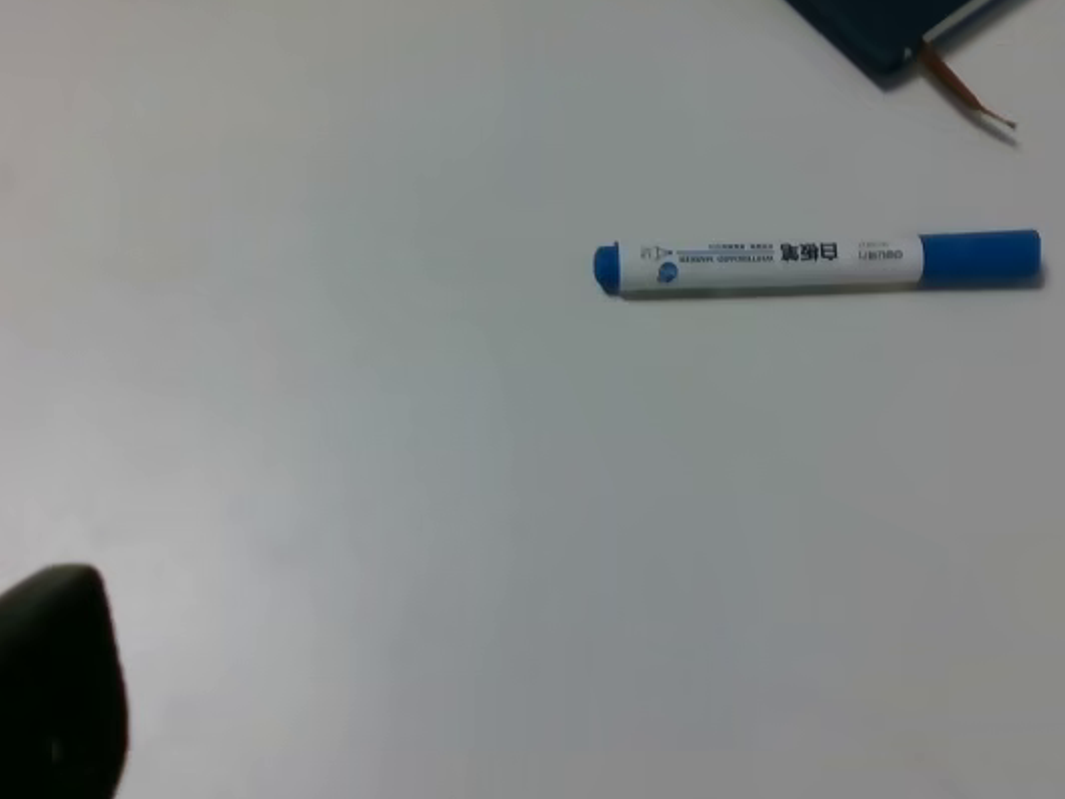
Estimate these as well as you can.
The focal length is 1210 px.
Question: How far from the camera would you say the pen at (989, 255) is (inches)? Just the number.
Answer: 15.3

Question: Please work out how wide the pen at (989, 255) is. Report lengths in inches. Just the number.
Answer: 0.6

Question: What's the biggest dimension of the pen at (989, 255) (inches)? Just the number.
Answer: 5.6

